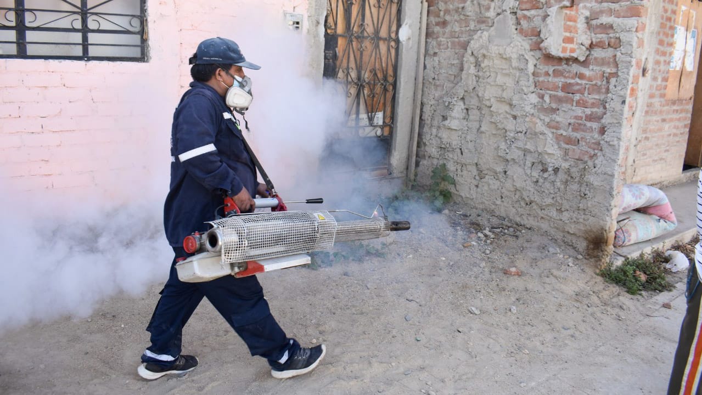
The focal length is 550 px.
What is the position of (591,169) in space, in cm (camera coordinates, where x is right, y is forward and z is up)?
(221, 502, 26)

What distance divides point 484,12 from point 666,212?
2764 millimetres

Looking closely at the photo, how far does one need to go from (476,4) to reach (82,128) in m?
4.03

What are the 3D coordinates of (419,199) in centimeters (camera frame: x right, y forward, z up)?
(79, 634, -3)

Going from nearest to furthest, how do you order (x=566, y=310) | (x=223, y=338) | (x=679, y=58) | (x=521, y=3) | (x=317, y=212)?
1. (x=317, y=212)
2. (x=223, y=338)
3. (x=566, y=310)
4. (x=521, y=3)
5. (x=679, y=58)

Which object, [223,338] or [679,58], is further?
[679,58]

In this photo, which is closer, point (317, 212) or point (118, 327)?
point (317, 212)

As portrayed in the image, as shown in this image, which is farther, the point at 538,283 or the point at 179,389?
the point at 538,283

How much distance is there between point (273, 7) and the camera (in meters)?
5.15

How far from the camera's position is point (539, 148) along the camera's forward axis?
534 centimetres

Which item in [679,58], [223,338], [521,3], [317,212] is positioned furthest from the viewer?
[679,58]

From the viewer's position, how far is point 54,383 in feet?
10.3

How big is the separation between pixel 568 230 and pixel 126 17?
4.43m

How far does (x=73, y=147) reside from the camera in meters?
4.39

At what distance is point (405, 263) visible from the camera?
5.07 m

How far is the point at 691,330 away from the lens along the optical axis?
2.60 metres

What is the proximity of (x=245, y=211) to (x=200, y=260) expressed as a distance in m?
0.40

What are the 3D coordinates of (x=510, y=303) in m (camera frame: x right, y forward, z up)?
(1.30, 4.47, -0.87)

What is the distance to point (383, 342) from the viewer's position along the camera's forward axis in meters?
3.79

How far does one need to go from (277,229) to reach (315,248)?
31cm

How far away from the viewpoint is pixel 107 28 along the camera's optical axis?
448 cm

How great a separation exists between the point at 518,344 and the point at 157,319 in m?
2.45

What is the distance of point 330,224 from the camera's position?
9.73 ft
